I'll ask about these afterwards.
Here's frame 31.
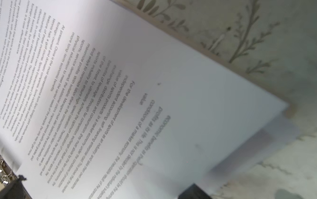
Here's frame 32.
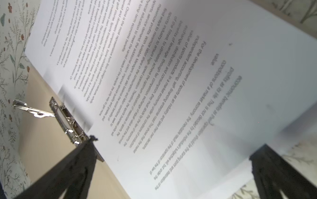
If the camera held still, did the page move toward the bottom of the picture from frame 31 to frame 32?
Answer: no
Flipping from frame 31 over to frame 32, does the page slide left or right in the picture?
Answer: right
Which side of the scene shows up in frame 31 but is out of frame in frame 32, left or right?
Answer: right
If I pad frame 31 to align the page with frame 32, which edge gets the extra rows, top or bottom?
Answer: bottom
